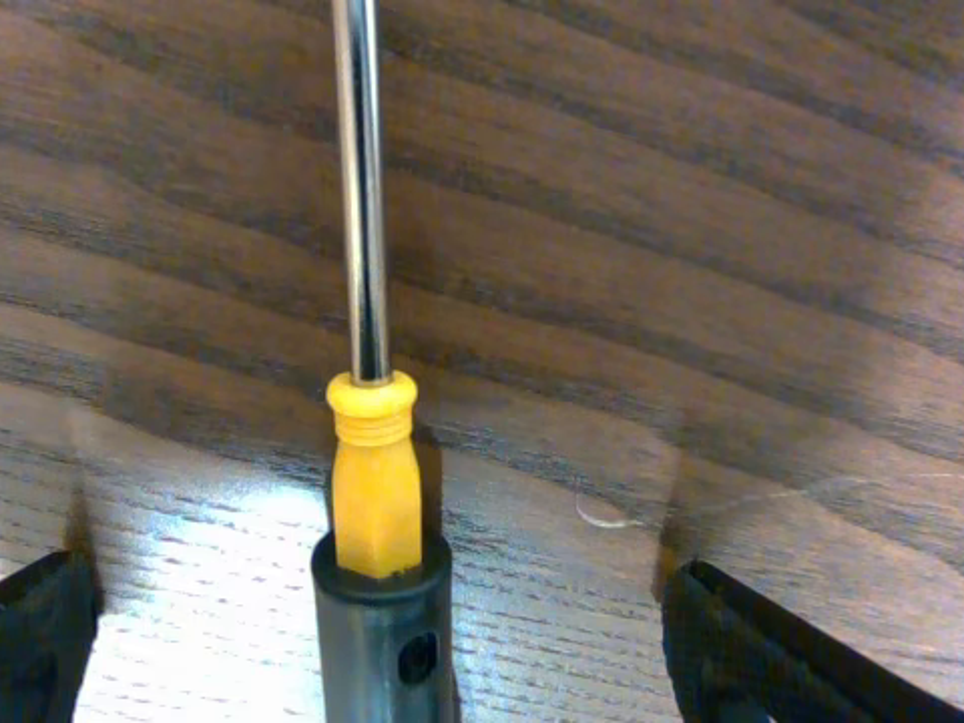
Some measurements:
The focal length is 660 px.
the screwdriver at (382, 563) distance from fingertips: 0.02 metres
